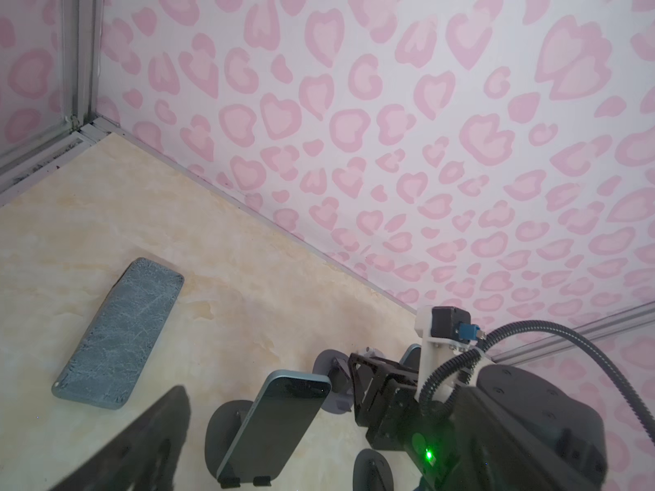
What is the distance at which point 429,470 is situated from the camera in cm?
23.0

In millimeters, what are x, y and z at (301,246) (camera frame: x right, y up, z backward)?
(-60, -3, -608)

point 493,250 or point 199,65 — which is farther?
point 493,250

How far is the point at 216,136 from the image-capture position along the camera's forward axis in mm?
506

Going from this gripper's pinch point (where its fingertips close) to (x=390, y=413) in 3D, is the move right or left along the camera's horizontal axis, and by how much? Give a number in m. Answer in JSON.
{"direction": "right", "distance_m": 0.062}

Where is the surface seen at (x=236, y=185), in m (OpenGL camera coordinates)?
(-0.191, 0.117, -0.570)

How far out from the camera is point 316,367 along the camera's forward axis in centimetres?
41.8

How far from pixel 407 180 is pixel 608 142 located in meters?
0.309

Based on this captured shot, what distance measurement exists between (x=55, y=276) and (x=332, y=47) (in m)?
0.461

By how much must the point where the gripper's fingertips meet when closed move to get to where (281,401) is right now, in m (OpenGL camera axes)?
(-0.043, -0.090, -0.168)

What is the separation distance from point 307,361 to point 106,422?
0.271 metres

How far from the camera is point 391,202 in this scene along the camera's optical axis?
0.561 meters

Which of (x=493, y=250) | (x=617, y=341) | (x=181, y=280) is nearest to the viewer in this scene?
(x=181, y=280)

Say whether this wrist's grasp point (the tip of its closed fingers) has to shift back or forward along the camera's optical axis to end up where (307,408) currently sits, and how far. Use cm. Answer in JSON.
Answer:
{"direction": "forward", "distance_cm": 18.6}

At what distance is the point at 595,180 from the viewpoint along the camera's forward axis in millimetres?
488

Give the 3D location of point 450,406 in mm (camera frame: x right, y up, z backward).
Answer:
(111, -136, -251)

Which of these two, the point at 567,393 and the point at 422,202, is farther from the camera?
the point at 567,393

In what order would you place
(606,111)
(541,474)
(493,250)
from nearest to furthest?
(541,474)
(606,111)
(493,250)

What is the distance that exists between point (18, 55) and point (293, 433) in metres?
0.566

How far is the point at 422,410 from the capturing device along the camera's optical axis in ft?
0.837

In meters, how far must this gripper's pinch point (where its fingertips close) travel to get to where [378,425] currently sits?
0.213

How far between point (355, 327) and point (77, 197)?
513 millimetres

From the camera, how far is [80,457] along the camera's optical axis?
0.265m

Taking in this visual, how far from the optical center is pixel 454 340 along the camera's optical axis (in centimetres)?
27.0

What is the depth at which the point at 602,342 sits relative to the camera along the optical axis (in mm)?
704

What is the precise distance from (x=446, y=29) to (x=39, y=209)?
0.588 metres

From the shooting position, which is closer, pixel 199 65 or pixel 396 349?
pixel 199 65
